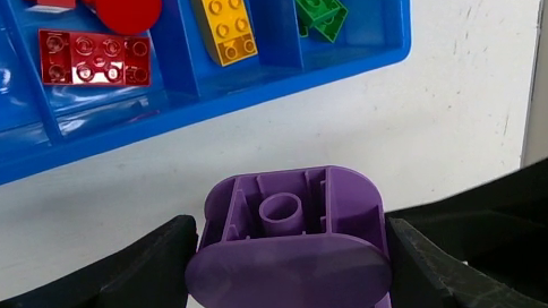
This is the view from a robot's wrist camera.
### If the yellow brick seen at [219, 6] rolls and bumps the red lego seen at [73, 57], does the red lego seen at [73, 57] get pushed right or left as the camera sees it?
Left.

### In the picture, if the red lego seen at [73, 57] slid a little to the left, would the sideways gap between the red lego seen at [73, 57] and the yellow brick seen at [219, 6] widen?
Yes.

